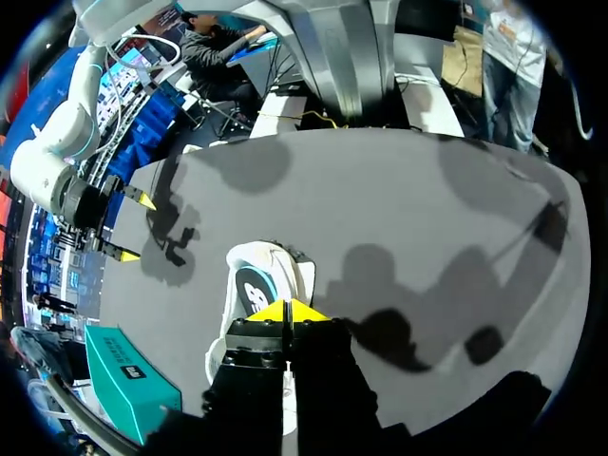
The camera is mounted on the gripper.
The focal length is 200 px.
For this image, determine the depth of the spot at pixel x=226, y=98. Answer: 45.5 in
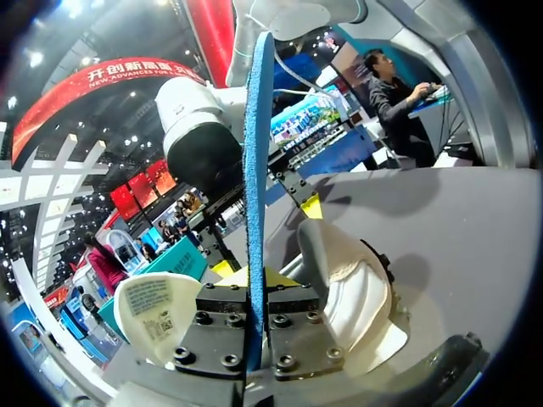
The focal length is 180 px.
For this image, determine the depth of the spot at pixel x=336, y=168. Answer: 93.6 in
